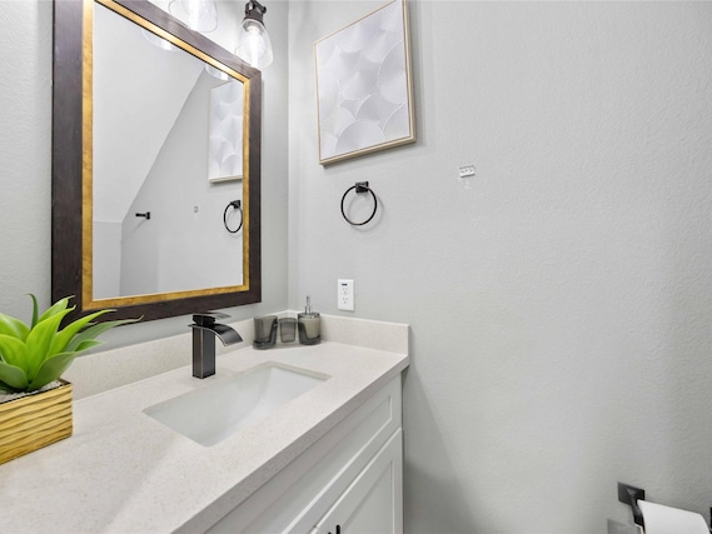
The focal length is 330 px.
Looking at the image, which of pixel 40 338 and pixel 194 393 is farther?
pixel 194 393

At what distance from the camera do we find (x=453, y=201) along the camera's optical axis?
1066mm

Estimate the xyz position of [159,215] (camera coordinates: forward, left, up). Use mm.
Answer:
(965, 591, 153)

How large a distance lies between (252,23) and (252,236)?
2.42 ft

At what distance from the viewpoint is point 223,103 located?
1137 millimetres

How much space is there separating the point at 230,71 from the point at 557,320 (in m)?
1.34

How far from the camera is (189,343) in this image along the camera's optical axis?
101 cm

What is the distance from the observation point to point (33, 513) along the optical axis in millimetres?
432

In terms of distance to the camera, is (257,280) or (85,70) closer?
(85,70)

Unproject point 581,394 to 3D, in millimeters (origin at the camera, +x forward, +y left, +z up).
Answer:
(906, -615, -350)

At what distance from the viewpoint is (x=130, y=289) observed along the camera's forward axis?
88 cm

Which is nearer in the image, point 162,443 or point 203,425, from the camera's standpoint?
point 162,443

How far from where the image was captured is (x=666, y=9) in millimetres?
797

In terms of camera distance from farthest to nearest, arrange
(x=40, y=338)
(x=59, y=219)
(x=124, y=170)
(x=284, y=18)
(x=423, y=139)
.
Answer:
(x=284, y=18) → (x=423, y=139) → (x=124, y=170) → (x=59, y=219) → (x=40, y=338)

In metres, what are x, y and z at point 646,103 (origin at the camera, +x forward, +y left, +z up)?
(0.82, -0.71, 0.40)

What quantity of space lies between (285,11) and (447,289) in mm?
1365

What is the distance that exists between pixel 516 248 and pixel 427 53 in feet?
2.35

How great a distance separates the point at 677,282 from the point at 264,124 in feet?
4.51

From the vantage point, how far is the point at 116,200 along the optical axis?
0.85 m

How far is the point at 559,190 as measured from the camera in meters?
0.92

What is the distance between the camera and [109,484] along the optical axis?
0.49m

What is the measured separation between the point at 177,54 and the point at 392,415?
1333mm

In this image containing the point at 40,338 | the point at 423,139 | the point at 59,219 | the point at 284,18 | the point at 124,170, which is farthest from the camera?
the point at 284,18
